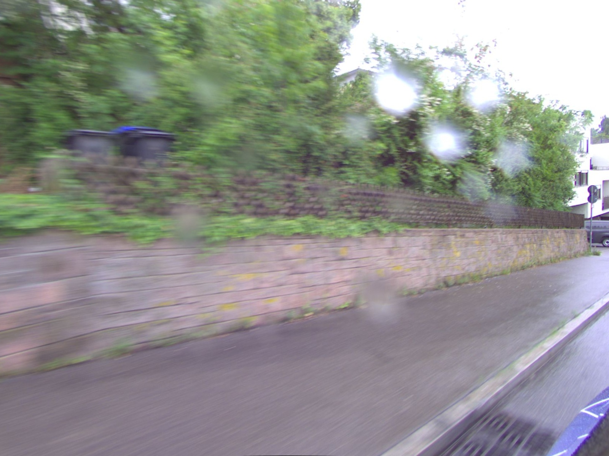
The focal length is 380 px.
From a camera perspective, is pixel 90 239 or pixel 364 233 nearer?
pixel 90 239

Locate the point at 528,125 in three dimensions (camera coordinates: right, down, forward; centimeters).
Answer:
(798, -353, 1376)

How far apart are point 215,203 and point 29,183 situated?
194cm

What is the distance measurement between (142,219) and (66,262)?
756mm

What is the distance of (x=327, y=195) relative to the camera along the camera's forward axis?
18.9 ft

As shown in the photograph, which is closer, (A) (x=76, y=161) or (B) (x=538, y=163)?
(A) (x=76, y=161)

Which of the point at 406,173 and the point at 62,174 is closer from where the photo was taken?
the point at 62,174

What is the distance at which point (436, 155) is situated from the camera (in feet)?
30.9

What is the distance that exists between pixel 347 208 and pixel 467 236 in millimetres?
4190

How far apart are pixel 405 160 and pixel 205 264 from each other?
5.22 meters

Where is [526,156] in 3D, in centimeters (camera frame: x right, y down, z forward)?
(729, -227, 1267)

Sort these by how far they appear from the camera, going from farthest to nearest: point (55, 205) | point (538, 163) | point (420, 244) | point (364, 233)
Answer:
point (538, 163) → point (420, 244) → point (364, 233) → point (55, 205)

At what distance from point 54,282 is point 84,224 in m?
0.53

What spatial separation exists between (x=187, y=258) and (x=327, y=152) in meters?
3.21

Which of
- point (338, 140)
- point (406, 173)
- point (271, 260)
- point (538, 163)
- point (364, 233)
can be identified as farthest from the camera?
point (538, 163)

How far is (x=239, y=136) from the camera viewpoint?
4767mm

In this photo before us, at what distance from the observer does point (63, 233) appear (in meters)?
3.21

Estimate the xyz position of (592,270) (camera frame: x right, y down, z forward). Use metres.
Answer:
(8.46, 1.20, 11.47)

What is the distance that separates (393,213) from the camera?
266 inches

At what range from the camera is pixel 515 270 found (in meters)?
10.7

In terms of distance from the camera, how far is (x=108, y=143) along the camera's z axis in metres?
4.66

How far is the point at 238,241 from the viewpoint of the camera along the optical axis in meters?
4.43

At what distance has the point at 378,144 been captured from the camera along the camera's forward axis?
740 cm
